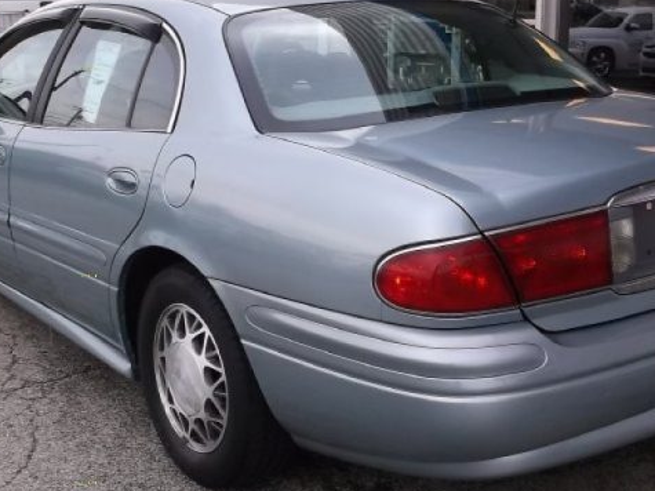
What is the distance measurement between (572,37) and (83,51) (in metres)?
5.58

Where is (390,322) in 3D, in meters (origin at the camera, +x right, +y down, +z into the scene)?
(0.16, 0.19, 2.46)

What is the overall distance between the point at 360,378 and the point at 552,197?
0.66 m

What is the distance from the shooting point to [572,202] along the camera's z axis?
2.50 meters

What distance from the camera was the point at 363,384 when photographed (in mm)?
2504

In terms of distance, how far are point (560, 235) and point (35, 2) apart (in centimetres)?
1667

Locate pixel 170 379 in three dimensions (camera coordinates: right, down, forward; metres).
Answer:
(-0.50, 0.43, 3.25)

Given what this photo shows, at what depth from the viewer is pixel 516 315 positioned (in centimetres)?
247

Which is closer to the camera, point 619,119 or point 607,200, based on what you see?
point 607,200

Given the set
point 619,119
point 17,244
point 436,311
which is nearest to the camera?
point 436,311

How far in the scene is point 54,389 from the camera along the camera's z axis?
13.4 feet

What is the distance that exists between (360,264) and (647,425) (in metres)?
0.87

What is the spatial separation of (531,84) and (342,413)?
1.50 m

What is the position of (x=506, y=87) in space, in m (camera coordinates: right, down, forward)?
(0.61, -0.54, 3.37)

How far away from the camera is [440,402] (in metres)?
2.39

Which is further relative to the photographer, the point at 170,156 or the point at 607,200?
the point at 170,156

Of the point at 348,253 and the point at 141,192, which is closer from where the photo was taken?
the point at 348,253

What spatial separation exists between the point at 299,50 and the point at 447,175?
3.28 ft

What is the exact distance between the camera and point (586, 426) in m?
2.49

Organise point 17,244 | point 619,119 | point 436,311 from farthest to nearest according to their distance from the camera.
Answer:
point 17,244 → point 619,119 → point 436,311

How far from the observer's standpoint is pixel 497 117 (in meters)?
3.05

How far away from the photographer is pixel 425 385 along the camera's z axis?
2400mm

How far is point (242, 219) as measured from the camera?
2.79 m
